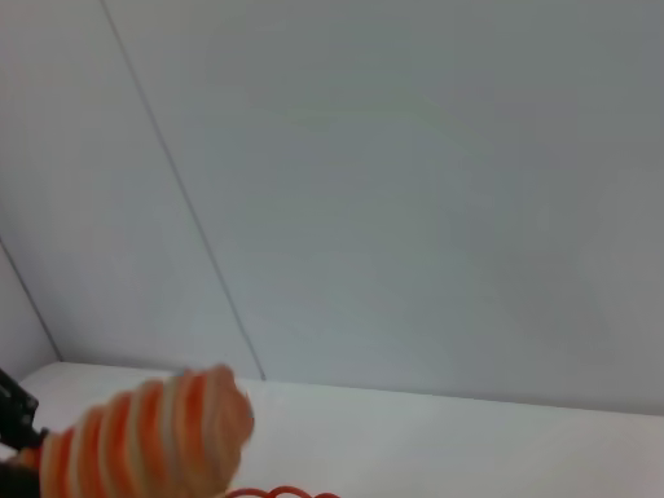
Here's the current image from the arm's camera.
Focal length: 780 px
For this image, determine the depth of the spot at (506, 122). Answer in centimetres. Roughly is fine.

around 44 centimetres

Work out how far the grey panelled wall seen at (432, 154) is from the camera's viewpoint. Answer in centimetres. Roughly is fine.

around 48 centimetres

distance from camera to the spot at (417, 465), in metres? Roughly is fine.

around 0.50 metres

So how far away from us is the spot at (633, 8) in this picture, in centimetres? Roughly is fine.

around 37 centimetres

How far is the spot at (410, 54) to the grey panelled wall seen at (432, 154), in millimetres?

around 63 millimetres

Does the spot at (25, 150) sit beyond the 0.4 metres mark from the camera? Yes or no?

yes

